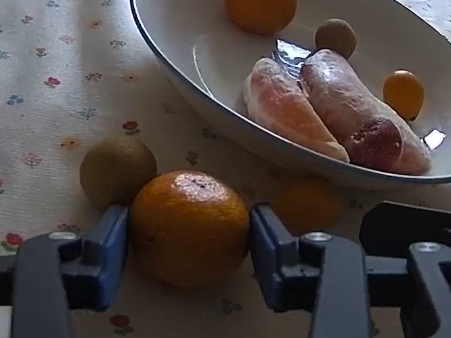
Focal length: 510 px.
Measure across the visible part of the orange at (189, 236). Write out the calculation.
True span ~ 3.3 cm
Endpoints: (189, 171), (189, 287)
Span in the image = 287 - 171 = 116 px
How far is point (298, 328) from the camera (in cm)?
15.5
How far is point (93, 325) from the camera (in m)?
0.139
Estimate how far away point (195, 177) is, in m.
0.141
